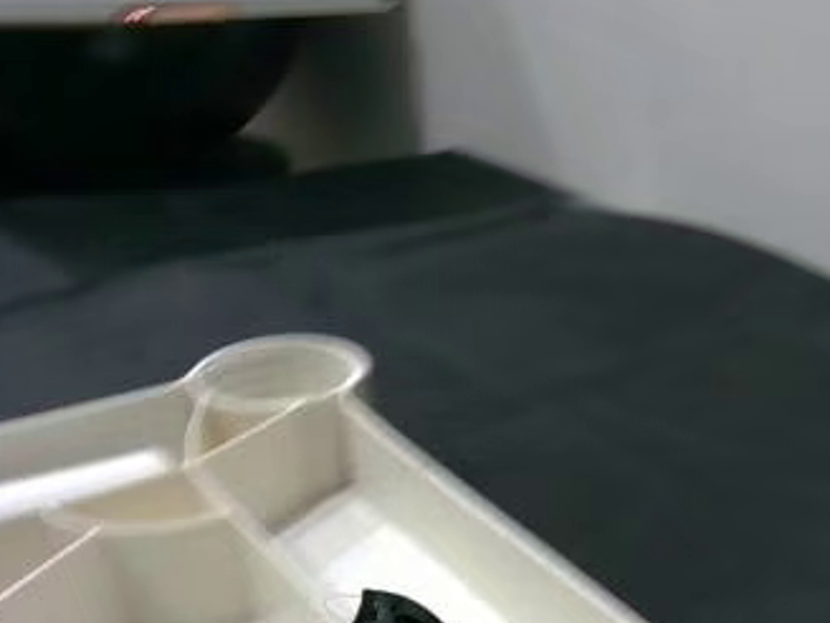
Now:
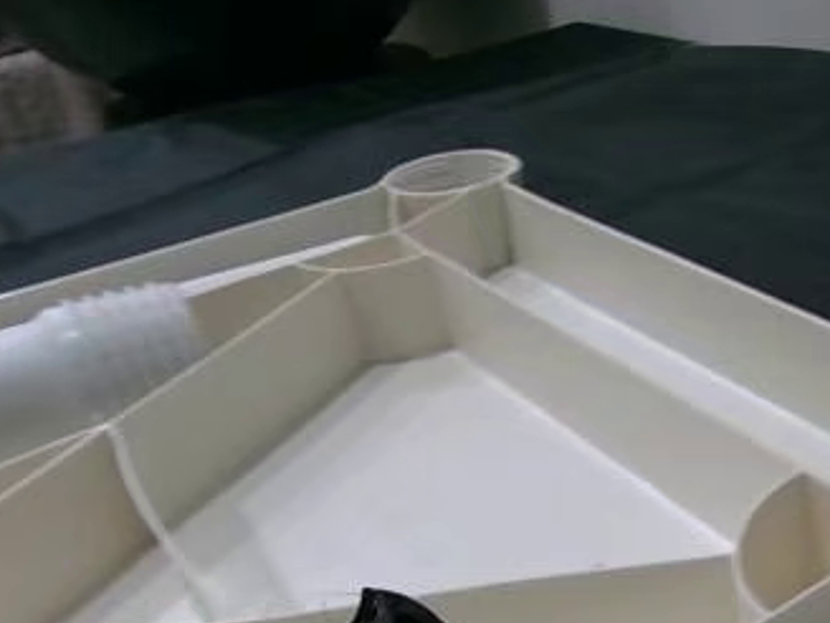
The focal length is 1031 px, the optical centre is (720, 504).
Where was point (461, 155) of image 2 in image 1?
[294, 348]
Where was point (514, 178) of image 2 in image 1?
[358, 390]
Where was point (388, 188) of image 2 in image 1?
[193, 390]
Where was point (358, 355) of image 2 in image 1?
out of view
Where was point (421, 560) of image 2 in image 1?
out of view
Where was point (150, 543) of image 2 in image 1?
out of view
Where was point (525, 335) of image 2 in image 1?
out of view
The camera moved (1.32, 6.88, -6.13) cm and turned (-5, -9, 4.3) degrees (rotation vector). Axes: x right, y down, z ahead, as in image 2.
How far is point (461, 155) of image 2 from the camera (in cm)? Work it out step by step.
In image 1: (294, 348)
Lens distortion: small
With the camera's turn undone = (294, 348) rotated by (5, 9, -4.3) degrees = (455, 290)
Disparity in y = 290 - 155 = 135 px
Pixels from centre = 290 - 504 = -214 px
Depth = (focal length * move down - pixels from centre * move ahead) / disparity = (1031 * 6.88 - (-214) * (-6.13)) / 135 = (7093.28 - 1311.82) / 135 = 5781.46 / 135 = 42.8 cm
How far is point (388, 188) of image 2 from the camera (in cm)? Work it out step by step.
In image 1: (193, 390)
Lens distortion: small
With the camera's turn undone = (193, 390) rotated by (5, 9, -4.3) degrees = (369, 340)
Disparity in y = 340 - 188 = 152 px
Pixels from centre = 340 - 504 = -164 px
Depth = (focal length * move down - pixels from centre * move ahead) / disparity = (1031 * 6.88 - (-164) * (-6.13)) / 152 = (7093.28 - 1005.32) / 152 = 6087.96 / 152 = 40.1 cm
